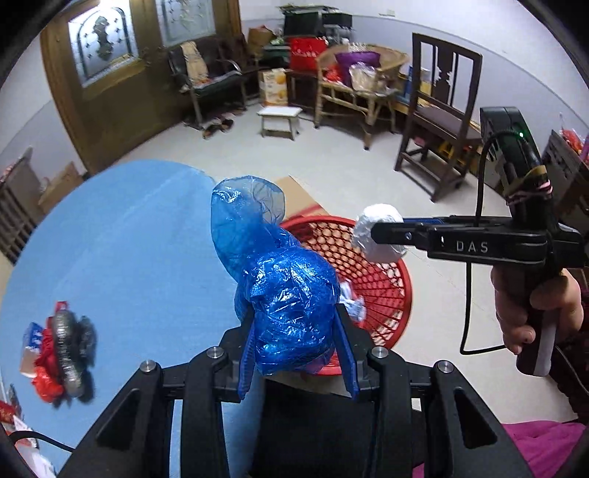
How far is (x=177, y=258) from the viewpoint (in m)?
0.270

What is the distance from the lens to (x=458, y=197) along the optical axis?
122.5cm

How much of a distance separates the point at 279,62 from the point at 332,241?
9.039 ft

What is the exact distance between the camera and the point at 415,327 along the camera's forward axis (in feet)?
2.575

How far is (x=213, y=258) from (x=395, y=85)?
6.275ft

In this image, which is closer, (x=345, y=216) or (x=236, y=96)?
(x=345, y=216)

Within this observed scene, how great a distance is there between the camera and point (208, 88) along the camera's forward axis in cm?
154.3

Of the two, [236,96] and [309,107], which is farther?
[236,96]

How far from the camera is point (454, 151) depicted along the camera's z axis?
897 mm

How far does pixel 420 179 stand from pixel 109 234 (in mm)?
1635

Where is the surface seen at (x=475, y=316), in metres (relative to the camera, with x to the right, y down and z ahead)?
(0.855, 0.294, 0.775)

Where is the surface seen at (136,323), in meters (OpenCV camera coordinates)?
(-0.192, 0.086, 0.219)

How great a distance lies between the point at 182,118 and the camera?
213.2 centimetres

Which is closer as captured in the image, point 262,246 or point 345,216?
point 262,246

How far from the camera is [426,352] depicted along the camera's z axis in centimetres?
72.1

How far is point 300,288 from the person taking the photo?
4.18 inches

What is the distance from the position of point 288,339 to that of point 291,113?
1.749 meters
